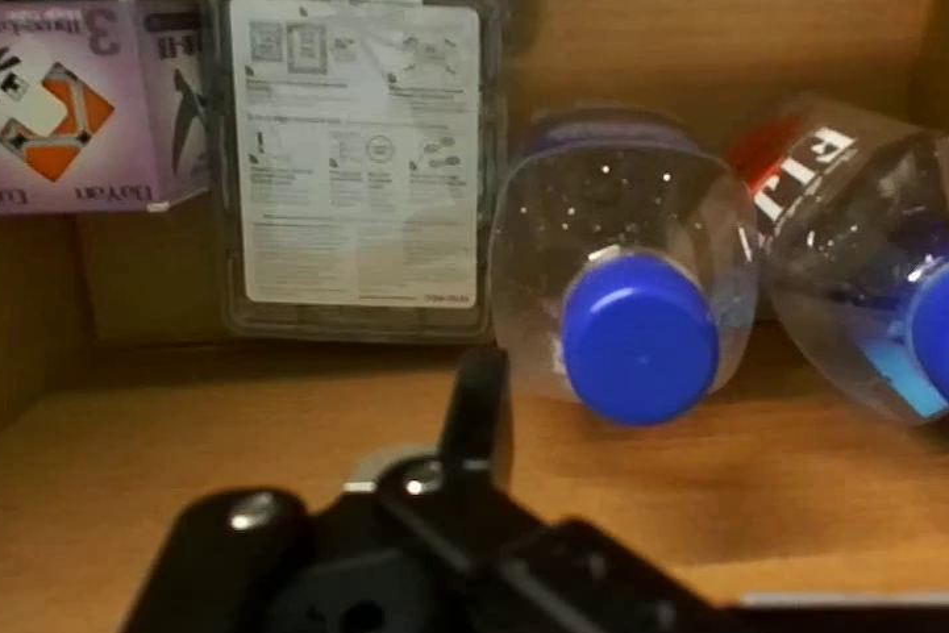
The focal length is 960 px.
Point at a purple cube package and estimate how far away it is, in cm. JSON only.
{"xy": [62, 79], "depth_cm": 27.4}
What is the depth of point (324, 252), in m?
0.333
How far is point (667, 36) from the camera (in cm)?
33.8
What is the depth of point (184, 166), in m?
0.304
